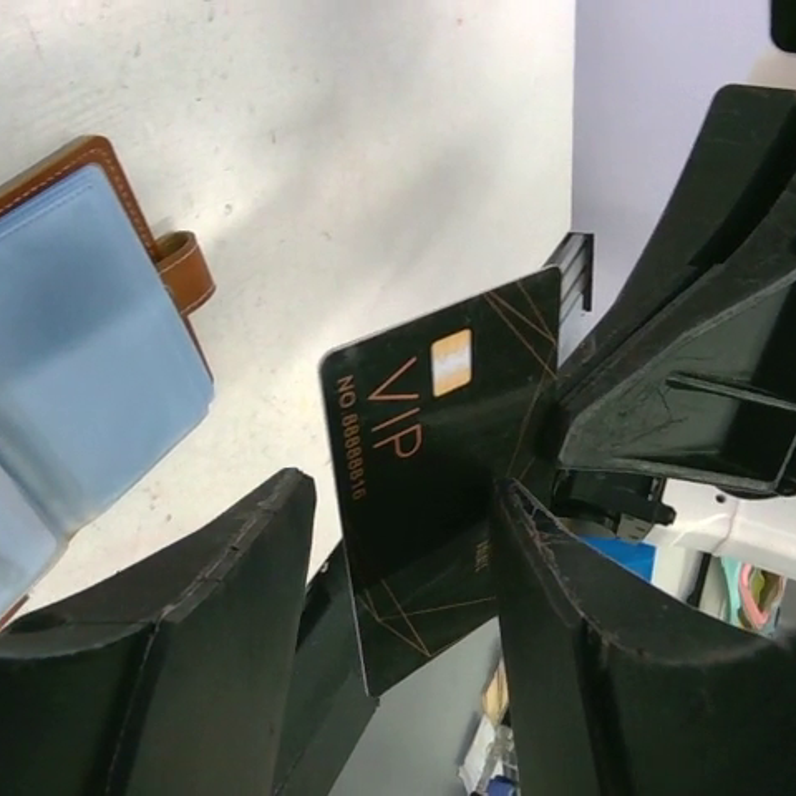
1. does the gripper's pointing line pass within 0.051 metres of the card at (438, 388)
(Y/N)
Y.
